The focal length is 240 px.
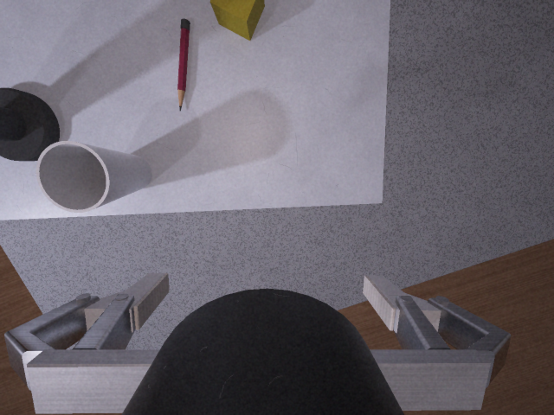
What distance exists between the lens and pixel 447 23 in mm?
308

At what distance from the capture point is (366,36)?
30.9cm

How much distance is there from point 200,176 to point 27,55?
0.262 metres

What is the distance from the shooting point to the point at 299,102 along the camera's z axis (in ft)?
1.060

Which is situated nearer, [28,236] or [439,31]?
[439,31]

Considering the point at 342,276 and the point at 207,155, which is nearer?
the point at 207,155

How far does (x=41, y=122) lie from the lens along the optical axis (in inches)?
12.00

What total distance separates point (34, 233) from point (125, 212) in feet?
0.464

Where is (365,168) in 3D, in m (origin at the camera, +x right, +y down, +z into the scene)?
(0.126, -0.056, 0.341)

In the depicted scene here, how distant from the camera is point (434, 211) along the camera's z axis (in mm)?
354

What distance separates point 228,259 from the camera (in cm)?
36.5

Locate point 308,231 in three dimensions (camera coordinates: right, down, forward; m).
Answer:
(0.047, 0.035, 0.358)

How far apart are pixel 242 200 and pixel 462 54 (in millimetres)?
350

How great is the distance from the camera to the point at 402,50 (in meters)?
0.313

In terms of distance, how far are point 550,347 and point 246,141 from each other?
1.747 meters

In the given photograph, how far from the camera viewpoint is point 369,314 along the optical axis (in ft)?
3.610

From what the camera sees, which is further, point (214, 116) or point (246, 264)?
point (246, 264)
